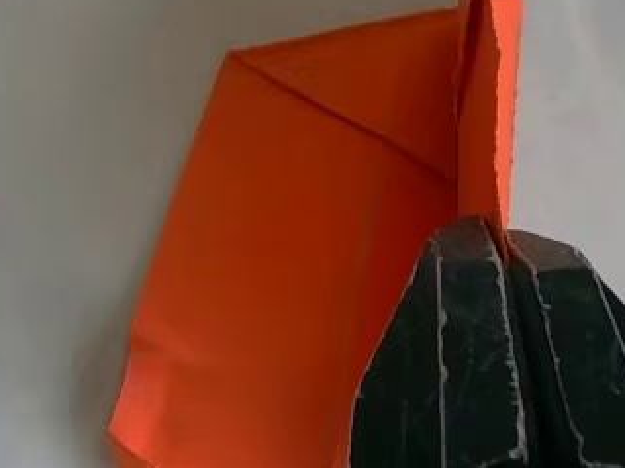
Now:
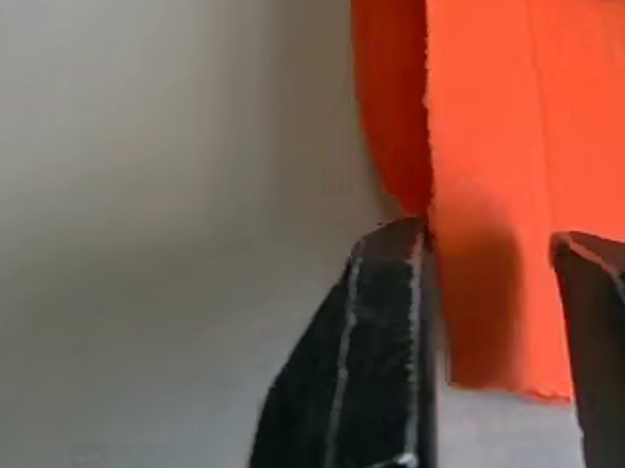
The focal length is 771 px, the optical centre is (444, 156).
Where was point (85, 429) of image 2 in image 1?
out of view
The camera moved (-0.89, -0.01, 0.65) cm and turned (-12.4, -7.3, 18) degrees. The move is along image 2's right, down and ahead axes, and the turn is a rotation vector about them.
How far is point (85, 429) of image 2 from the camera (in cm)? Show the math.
In image 1: out of view, so can't triangulate
Estimated depth ≈ 9.0 cm
